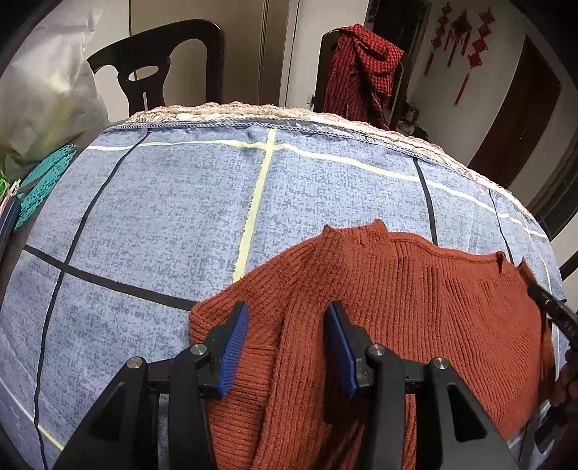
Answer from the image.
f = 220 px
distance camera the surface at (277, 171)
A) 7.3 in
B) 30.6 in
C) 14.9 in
A
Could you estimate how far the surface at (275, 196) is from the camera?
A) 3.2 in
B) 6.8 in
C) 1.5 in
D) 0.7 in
B
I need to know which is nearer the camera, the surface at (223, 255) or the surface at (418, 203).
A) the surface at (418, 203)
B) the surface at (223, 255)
B
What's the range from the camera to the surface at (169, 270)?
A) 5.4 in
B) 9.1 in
A
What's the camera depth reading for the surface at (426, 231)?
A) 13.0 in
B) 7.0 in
B
